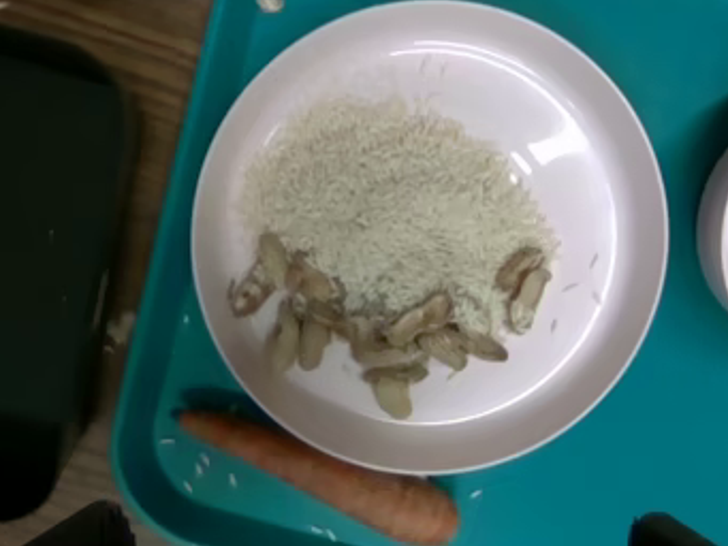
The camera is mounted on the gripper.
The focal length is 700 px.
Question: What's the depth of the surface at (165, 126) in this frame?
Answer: 28.8 cm

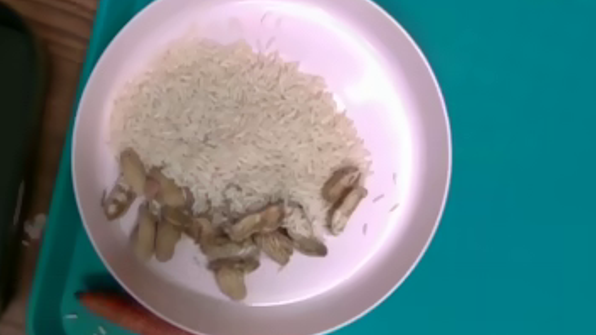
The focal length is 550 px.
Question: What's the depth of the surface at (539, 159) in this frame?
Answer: 30.8 cm

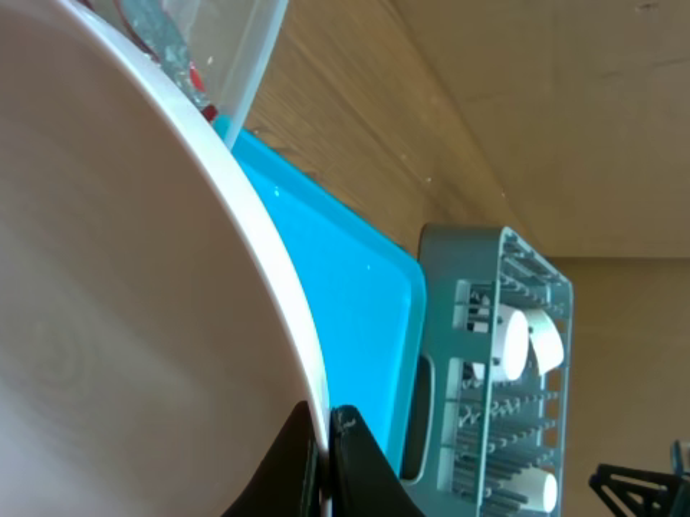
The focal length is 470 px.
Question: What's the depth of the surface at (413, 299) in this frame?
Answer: 58.9 cm

